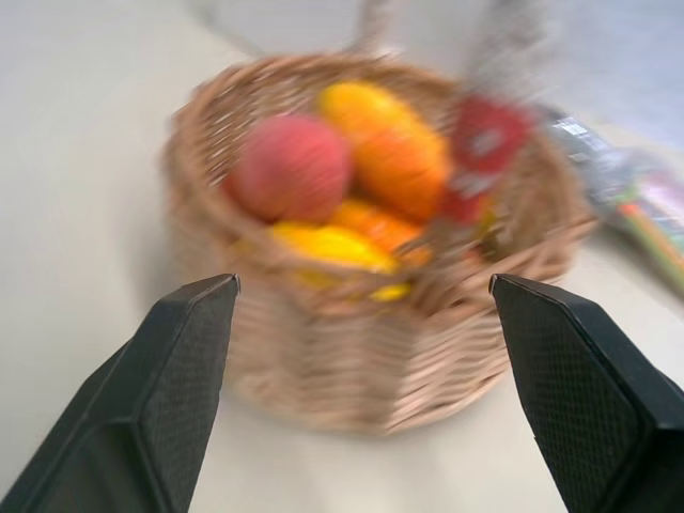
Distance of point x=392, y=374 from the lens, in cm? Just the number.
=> 16.2
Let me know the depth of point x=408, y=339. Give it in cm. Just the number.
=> 14.3
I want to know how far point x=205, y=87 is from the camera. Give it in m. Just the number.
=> 0.223
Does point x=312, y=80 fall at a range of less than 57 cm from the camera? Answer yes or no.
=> yes
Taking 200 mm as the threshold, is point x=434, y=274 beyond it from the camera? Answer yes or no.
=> no
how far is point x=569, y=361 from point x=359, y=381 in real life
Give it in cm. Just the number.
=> 10.8
